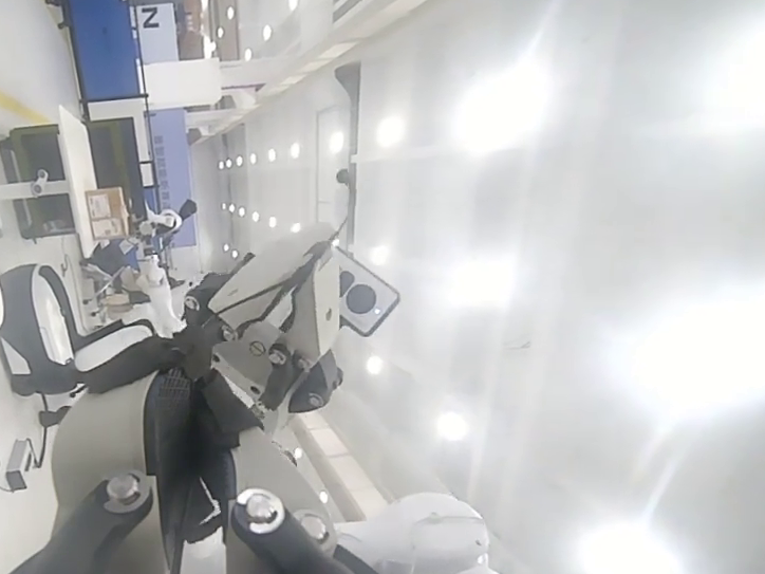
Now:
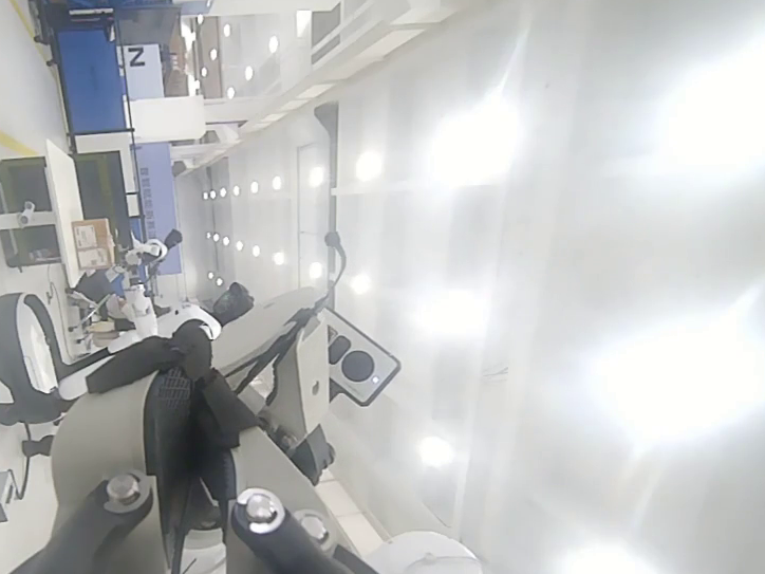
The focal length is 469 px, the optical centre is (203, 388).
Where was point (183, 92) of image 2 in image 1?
[198, 55]
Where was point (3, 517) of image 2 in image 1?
[22, 484]
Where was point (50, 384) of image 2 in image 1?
[65, 355]
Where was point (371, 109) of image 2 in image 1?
[395, 70]
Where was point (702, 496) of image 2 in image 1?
[725, 472]
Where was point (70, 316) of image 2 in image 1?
[84, 289]
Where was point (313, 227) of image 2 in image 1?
[332, 197]
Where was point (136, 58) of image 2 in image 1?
[150, 19]
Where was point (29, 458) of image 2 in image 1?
[46, 428]
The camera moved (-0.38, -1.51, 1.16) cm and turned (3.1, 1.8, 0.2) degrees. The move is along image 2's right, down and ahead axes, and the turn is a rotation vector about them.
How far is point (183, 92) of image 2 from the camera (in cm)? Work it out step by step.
Match in image 1: (198, 55)
Lens distortion: small
With the camera's turn undone = (198, 55) rotated by (-3.1, -1.8, -0.2) degrees = (183, 92)
Shift in x = 183 − 183 = 0 px, too small to triangulate
Estimated depth ≈ 598.5 cm
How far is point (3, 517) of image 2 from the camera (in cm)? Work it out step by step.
Match in image 1: (22, 484)
Lens distortion: small
With the camera's turn undone = (22, 484) rotated by (-3.1, -1.8, -0.2) degrees = (3, 513)
Shift in y = 513 − 517 = -4 px, too small to triangulate
Estimated depth ≈ 245.4 cm
